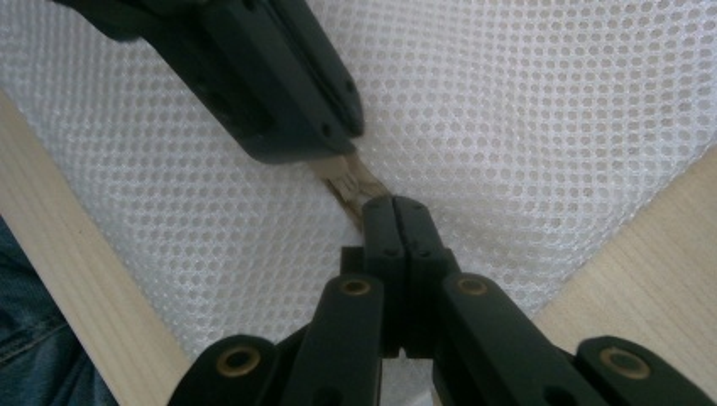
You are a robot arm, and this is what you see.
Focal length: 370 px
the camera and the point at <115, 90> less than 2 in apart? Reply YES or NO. NO
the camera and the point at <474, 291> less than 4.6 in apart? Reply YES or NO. YES
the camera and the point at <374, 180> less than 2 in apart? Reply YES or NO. NO
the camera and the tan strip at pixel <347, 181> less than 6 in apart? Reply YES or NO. YES
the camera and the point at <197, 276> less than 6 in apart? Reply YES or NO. YES
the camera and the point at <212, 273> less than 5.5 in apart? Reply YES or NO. YES
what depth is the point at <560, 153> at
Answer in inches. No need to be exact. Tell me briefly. In camera coordinates, the point at <560, 153> has a depth of 4 in.
